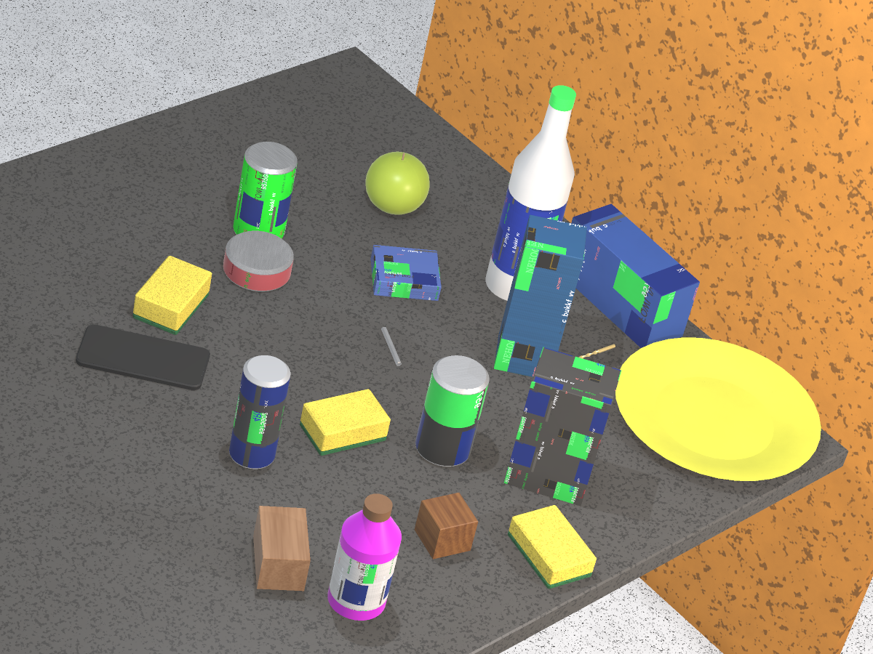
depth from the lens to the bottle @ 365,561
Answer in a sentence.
In this image, the depth of the bottle @ 365,561 is roughly 2.61m.
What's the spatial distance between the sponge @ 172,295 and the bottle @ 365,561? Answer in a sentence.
The distance from the sponge @ 172,295 to the bottle @ 365,561 is 0.52m.
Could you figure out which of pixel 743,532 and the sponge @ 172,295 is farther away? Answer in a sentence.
As for pixel 743,532 and the sponge @ 172,295, the farther away is pixel 743,532.
